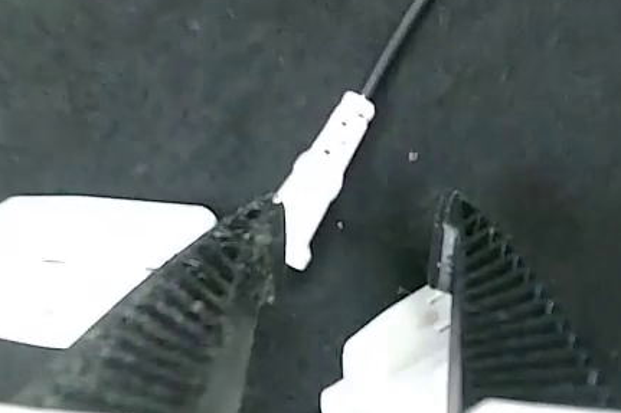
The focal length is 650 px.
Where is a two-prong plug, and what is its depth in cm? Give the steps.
Position in the image: (324, 173)
Edge pixels: (292, 166), (341, 187)
Apparent size = √((341 − 292)² + (187 − 166)²) = 53 px
Real size ≈ 1.3 cm
Depth = focal length × real size / apparent size = 650 × 1.3 / 53 = 15.9 cm
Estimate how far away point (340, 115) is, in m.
0.153
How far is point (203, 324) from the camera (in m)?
0.097
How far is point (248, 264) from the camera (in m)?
0.113
